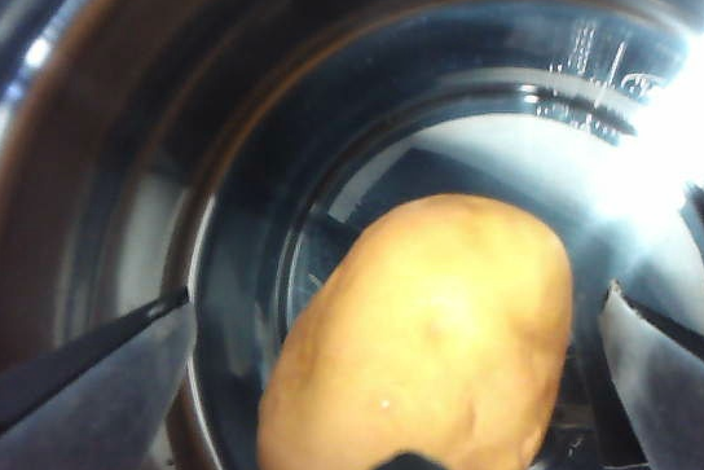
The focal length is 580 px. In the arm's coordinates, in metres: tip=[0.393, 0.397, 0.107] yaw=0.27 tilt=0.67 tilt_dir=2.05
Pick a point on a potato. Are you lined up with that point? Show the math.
Potato: pixel (423, 348)
Where the gripper would land if it went straight down: (399, 303)
Error right in the image: about 0.008 m
Error up in the image: about -0.010 m
Image right, in the arm's axes = (cos(yaw), sin(yaw)) = (cos(0.27), sin(0.27)) = (0.964, 0.267)
Image up, in the arm's axes = (-sin(yaw), cos(yaw)) = (-0.267, 0.964)
Move = error right * image right + error up * image up = 0.008 * (0.964, 0.267) + (-0.010) * (-0.267, 0.964) = (0.010, -0.008) m
Target = tip + move = (0.393, 0.397) + (0.010, -0.008) = (0.403, 0.389) m
Distance to move = sqrt(0.010^2 + (-0.008)^2) = 0.013 m
Lined up (within 0.02 m)? 0.013 < 0.02, so yes
